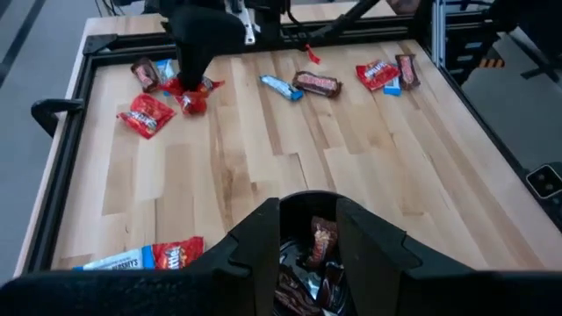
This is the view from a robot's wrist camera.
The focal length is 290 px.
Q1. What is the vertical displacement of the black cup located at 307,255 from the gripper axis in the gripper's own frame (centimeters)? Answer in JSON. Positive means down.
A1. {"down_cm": 19.0}

